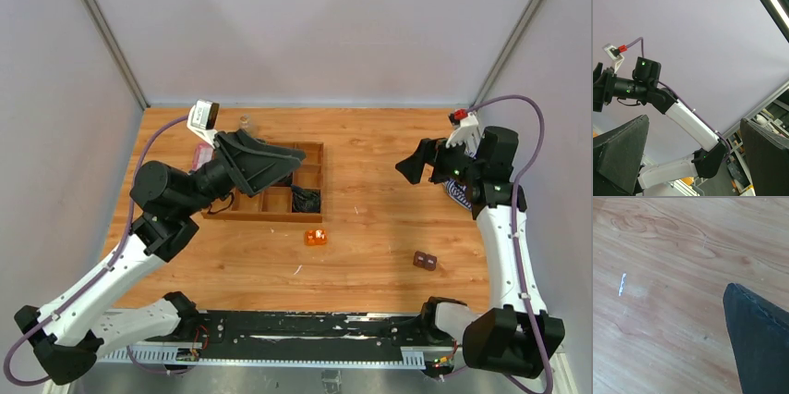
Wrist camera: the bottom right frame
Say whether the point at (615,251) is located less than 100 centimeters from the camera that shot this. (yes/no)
yes
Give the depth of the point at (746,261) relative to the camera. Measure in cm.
roughly 39 centimeters
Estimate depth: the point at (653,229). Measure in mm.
roughly 407 millimeters
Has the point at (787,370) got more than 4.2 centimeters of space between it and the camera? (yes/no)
yes
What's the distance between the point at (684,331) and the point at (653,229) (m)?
roughly 0.12 meters
